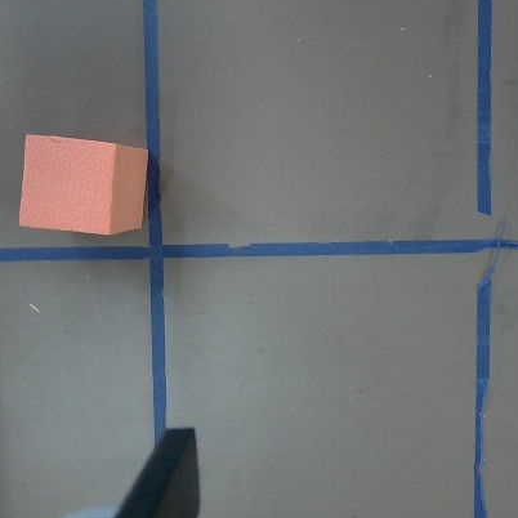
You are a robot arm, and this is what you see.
> To grasp the orange block at pixel x=84, y=186, what opening width is needed?
A. 4 cm
B. 8 cm
B.
